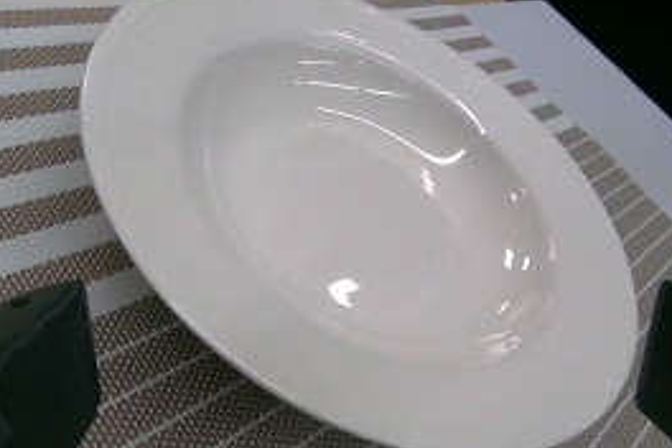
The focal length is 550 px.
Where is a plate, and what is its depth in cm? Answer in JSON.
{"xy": [362, 225], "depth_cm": 22.0}
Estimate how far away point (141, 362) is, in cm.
15.8
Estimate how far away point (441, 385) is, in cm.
16.2
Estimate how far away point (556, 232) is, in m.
0.23
